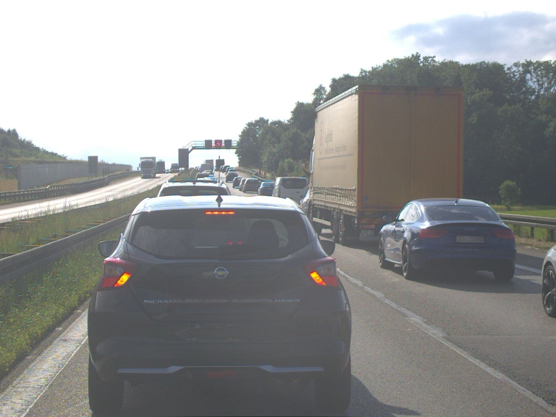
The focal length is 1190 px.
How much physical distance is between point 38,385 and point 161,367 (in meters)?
2.06

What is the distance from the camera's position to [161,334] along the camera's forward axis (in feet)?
24.6

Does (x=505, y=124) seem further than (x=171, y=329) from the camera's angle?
Yes

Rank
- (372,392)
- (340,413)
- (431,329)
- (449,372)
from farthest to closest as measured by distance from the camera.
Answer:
(431,329) → (449,372) → (372,392) → (340,413)

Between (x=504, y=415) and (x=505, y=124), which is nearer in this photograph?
(x=504, y=415)

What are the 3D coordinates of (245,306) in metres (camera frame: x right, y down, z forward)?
(-0.21, 0.62, 7.52)

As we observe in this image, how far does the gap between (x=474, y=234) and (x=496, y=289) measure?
4.19ft

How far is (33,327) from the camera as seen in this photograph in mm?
12103

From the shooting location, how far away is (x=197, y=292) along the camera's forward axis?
24.4 ft

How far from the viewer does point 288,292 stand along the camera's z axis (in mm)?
7636

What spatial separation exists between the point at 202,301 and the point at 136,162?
0.98 meters

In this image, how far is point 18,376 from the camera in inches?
378

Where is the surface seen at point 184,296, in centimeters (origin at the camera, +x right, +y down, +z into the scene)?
(-56, 53, 716)

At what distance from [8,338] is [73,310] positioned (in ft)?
9.92

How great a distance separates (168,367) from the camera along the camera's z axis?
7411 mm

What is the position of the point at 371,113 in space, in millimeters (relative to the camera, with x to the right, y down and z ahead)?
(2199, -2221, 28074)

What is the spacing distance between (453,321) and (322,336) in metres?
6.54

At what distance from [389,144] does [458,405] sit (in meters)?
20.3

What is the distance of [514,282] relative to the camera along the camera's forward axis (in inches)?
788

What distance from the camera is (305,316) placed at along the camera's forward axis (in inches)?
298

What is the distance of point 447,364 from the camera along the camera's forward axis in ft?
34.3

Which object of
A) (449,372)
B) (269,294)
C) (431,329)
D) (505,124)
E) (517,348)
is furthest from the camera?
(505,124)

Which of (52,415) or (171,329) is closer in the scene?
(171,329)
